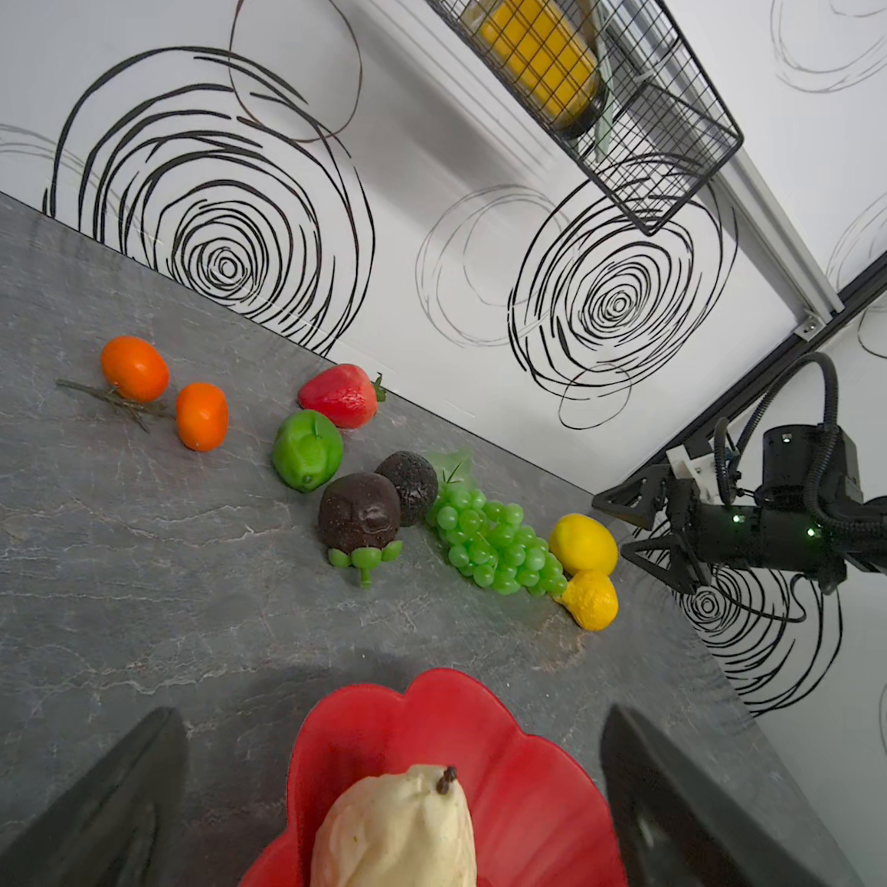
Rebuilding this photo as paper cutout layers, should the dark avocado at pixel (404, 468) be placed in front of the cream pear-shaped fruit at pixel (394, 838)?
no
If the robot's rightward approach in the camera view was meant to end in line with the strawberry at pixel (342, 394), which error did it make, overshot or stopped short?
overshot
